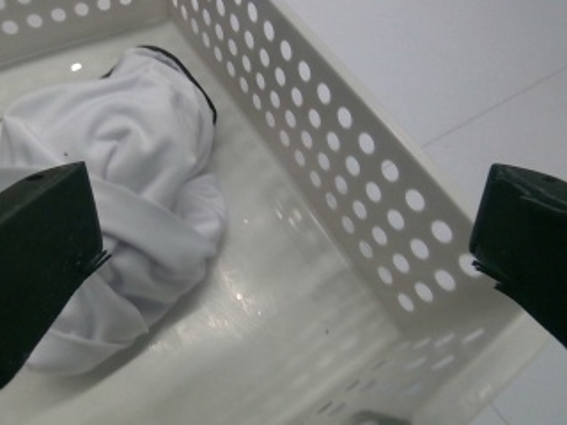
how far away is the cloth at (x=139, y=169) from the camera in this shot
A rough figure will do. 14 cm, roughly.
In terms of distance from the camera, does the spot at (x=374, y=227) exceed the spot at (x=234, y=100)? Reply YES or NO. NO
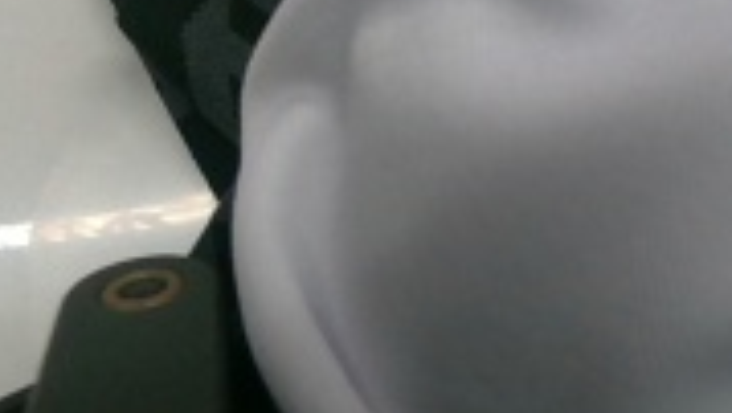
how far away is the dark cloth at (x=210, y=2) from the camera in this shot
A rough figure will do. 12 cm, roughly.
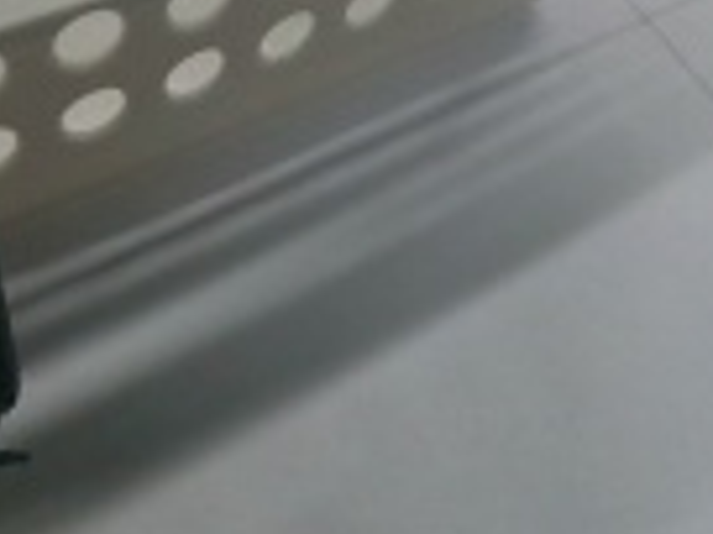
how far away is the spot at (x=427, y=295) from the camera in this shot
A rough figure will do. 17 cm, roughly.
